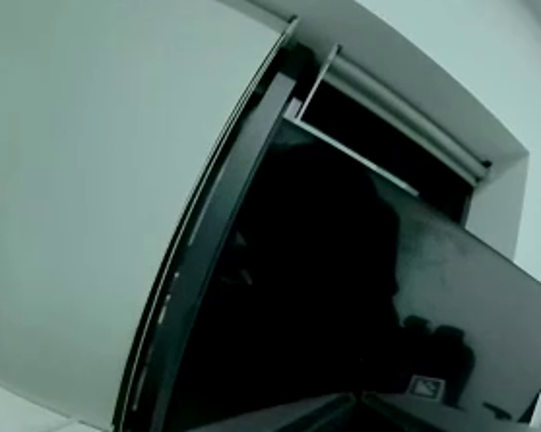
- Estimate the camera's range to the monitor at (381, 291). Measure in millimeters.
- 289 mm.
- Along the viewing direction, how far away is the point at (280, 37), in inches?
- 30.2 in.
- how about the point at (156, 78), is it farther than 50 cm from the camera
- Yes.
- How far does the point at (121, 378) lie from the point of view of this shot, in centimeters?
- 57.8 cm.
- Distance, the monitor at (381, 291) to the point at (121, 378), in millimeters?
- 599 mm.
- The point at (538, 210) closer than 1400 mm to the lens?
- Yes.
